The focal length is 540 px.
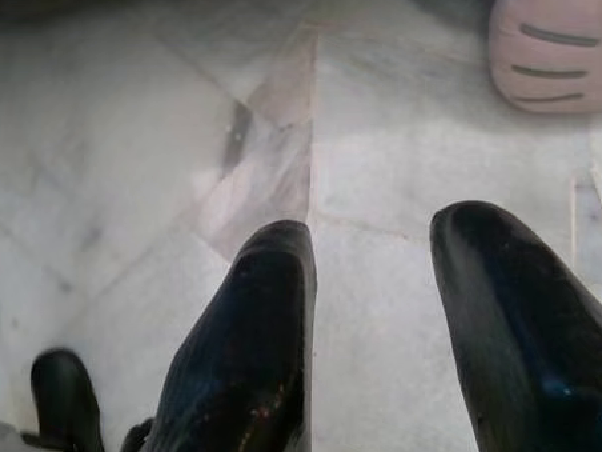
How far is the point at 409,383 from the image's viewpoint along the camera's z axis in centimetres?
63.3

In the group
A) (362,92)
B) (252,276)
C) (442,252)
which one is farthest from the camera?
(362,92)

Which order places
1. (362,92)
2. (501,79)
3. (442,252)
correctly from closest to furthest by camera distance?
1. (442,252)
2. (501,79)
3. (362,92)

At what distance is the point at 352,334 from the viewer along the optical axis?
646 mm

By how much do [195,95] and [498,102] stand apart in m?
0.38

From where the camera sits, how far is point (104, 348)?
0.66 m

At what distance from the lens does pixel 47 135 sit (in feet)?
2.32

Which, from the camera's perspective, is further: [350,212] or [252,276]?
[350,212]

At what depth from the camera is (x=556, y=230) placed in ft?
2.11

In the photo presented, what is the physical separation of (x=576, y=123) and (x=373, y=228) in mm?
276

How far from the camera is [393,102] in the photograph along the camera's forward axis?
26.77 inches

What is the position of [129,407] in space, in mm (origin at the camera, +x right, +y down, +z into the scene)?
(-207, 219, 653)

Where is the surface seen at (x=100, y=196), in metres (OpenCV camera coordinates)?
(-0.256, -0.037, 0.687)

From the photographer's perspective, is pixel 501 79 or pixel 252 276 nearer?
pixel 252 276

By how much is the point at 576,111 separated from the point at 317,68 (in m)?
0.31

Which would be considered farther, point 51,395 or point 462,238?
point 51,395

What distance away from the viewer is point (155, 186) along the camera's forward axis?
68.7cm

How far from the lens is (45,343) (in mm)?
668

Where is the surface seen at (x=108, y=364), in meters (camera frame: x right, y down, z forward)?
(-0.236, 0.170, 0.661)

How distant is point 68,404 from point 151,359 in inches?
4.20

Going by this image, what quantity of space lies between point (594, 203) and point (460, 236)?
2.125ft

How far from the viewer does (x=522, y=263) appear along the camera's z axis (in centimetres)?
7.2

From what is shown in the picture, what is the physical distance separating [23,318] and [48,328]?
0.118 ft
